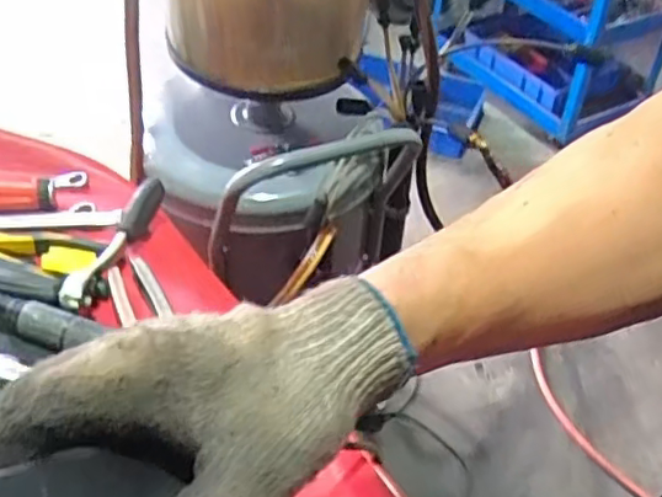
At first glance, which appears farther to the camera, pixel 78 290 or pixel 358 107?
pixel 358 107

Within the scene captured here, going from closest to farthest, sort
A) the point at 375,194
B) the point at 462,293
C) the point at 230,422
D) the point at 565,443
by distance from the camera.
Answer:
the point at 230,422 < the point at 462,293 < the point at 375,194 < the point at 565,443

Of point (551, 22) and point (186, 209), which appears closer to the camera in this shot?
point (186, 209)

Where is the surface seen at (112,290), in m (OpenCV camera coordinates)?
(-0.164, 0.032, 0.566)

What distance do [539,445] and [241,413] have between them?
1.454m

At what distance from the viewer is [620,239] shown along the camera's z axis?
338 mm

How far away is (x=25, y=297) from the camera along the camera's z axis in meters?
0.525

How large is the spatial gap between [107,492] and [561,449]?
4.975 feet

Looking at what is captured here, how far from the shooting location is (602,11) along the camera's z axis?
221.6cm

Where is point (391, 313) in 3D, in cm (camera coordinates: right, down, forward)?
(2.4, 2.6, 29.8)

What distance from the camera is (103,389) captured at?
25.4cm

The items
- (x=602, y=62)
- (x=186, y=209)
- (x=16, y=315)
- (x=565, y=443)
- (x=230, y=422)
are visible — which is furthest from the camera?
(x=602, y=62)

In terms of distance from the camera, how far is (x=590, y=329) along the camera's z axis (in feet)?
1.164

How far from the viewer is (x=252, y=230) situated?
1.012 metres

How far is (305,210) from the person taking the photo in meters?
1.031

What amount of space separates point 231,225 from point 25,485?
76.8cm

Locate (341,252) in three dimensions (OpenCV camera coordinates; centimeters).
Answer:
(1.7, 0.7, 116.4)

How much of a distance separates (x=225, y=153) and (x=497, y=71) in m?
1.669

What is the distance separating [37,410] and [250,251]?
795 mm

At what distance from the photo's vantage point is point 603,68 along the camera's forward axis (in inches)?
92.32

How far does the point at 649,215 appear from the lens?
342 mm

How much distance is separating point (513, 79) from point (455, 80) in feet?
0.724

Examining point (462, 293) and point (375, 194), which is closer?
point (462, 293)
